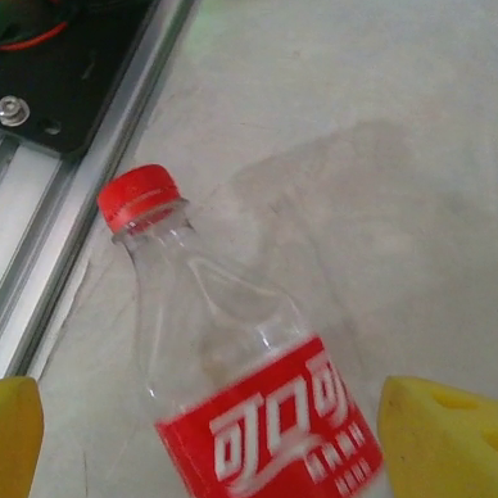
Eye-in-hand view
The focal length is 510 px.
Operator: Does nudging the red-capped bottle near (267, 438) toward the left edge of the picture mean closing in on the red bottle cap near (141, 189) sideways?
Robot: Yes
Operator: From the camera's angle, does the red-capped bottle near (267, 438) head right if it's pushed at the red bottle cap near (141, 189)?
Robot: No
